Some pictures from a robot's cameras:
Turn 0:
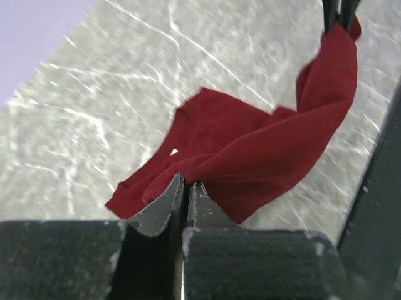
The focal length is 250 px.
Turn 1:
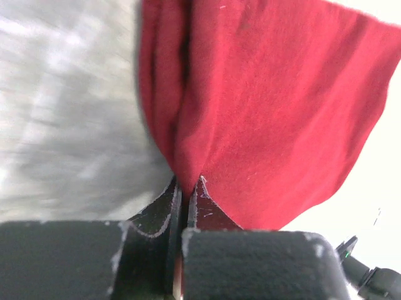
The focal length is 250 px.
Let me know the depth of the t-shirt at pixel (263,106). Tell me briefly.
Close to 182 mm.
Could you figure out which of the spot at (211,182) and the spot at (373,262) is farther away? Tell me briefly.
The spot at (373,262) is further away.
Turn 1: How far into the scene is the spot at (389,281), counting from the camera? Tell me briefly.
It's 521 mm away.
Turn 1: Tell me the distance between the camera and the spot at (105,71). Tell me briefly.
About 112 mm from the camera.
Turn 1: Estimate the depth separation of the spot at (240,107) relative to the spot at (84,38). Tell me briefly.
It's 66 mm farther away.
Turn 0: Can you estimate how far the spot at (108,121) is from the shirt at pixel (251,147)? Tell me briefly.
That's roughly 381 mm.
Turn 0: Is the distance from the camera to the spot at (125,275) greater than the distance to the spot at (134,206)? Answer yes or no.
No
